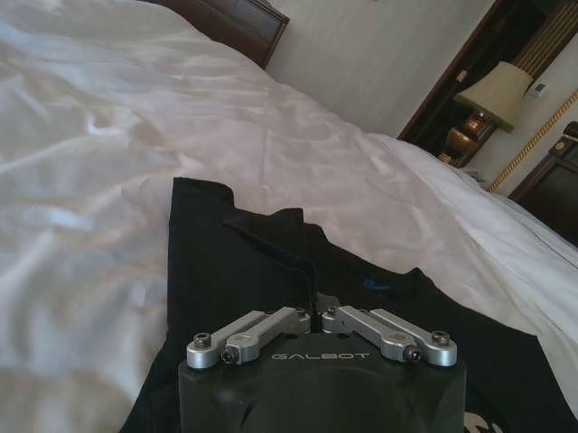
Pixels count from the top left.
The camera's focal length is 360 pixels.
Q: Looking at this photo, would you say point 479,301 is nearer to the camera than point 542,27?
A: Yes
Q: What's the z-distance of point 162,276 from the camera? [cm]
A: Around 25.9 centimeters
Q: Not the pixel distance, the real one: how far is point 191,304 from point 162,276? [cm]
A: Around 3.7 centimeters
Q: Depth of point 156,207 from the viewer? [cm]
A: Around 30.9 centimeters
